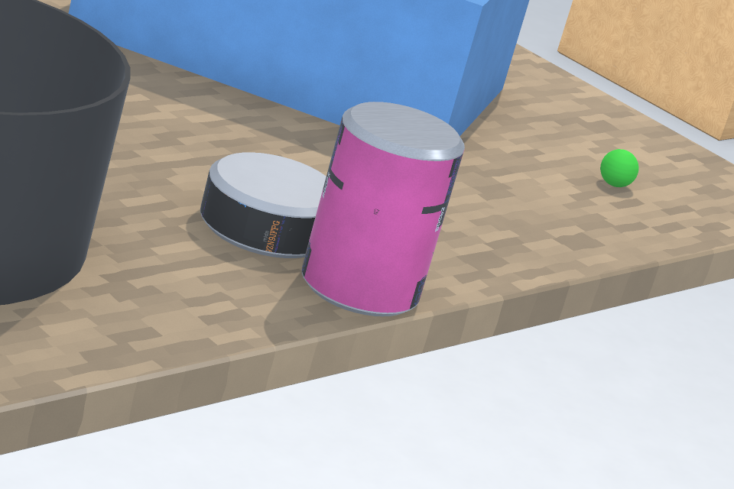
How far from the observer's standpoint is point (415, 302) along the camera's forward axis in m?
1.182

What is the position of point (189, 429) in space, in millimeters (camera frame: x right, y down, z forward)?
(-218, 226, 2417)

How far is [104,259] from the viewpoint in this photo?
114.7cm

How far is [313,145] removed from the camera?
4.557ft

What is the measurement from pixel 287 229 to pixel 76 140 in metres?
0.189

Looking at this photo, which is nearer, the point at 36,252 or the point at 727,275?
the point at 36,252

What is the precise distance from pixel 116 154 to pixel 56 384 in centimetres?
31.0

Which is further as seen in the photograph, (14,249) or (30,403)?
(14,249)

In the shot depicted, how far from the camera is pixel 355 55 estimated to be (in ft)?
4.643

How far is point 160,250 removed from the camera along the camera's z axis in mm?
1176

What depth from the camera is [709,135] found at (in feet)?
12.915

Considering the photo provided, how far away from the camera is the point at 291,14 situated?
4.657 feet

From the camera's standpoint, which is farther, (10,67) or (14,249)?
(10,67)

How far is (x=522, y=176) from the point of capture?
4.719 ft

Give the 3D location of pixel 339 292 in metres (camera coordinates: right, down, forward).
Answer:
(-0.016, 0.028, 1.160)

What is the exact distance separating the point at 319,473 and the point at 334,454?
55 mm

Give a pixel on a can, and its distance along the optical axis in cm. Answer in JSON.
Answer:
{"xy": [381, 208], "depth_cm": 113.5}

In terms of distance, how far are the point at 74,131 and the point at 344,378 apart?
1616 mm
